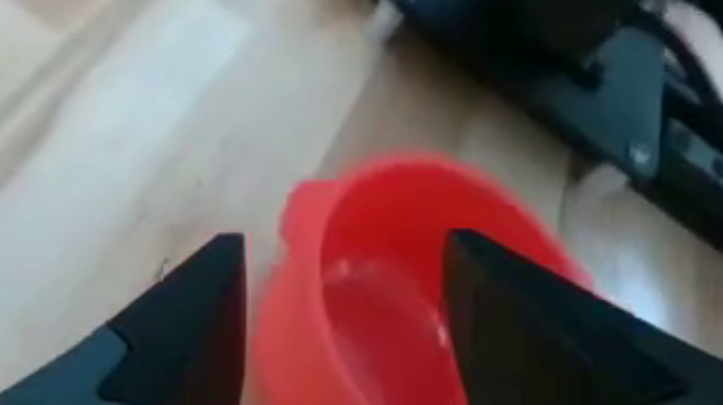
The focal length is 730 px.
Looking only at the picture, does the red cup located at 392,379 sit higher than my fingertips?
no
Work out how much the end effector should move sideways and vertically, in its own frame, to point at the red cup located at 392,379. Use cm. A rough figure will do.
2 cm right; 7 cm down
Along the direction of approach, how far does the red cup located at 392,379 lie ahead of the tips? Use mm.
63 mm
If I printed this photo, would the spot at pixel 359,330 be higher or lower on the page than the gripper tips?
lower
